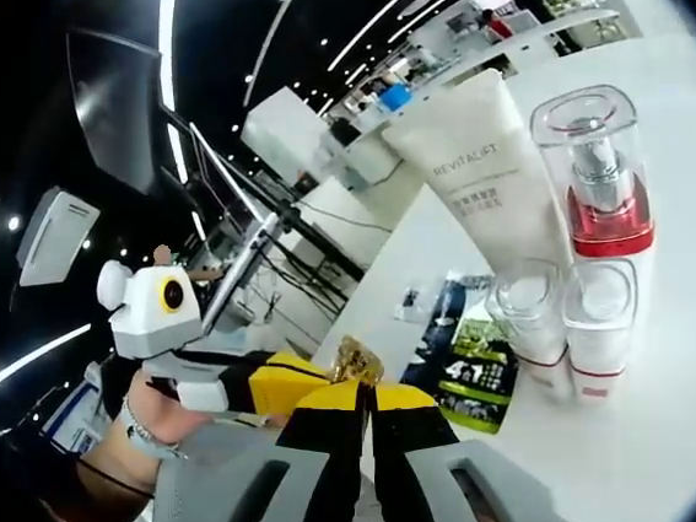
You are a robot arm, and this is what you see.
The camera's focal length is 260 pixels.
Is the distance from the camera to the surface at (480, 184) greater than the distance to the surface at (390, 157)?
A. Yes
B. No
Answer: B
Let me check the distance from the surface at (390, 157) to the surface at (350, 370).
A. 7.18 meters
B. 13.98 meters
C. 3.69 meters
D. 1.90 meters
Answer: C
camera to the surface at (350, 370) distance pls
A. 0.08 meters
B. 0.14 meters
Answer: B
